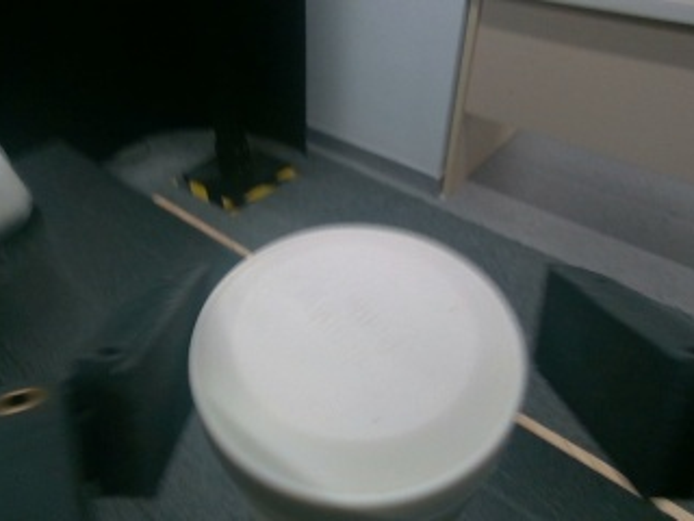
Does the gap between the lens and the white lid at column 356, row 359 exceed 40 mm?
Yes.

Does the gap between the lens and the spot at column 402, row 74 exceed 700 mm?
Yes.

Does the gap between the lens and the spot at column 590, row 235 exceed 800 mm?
Yes.

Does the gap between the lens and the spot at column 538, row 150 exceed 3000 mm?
No.

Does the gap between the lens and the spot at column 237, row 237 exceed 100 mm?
Yes.

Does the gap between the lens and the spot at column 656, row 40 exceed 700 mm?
Yes.

